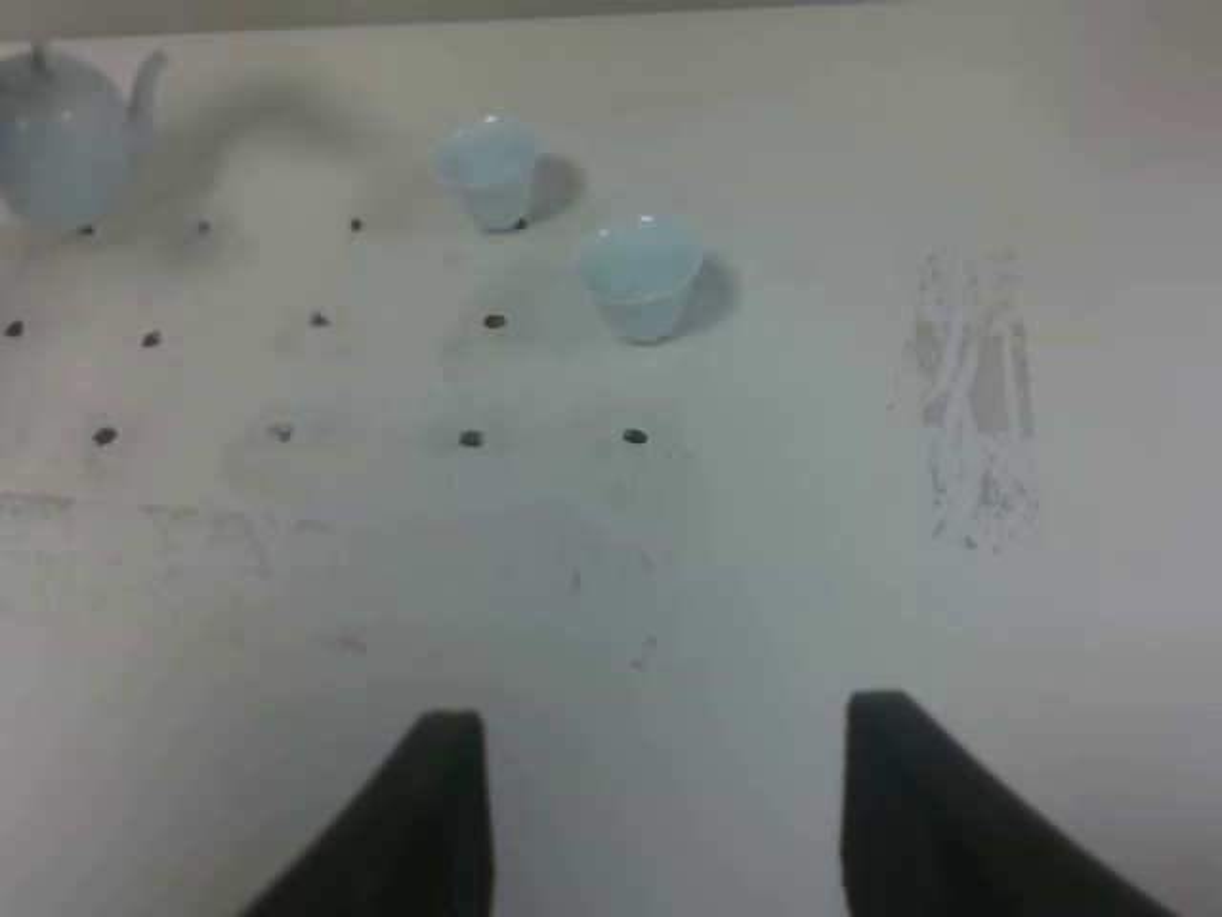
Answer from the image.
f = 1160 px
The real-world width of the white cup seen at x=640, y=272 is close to 54mm.
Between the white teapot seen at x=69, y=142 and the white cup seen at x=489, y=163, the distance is 205mm.
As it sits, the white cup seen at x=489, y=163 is 43mm tall.
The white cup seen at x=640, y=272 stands 41mm high.
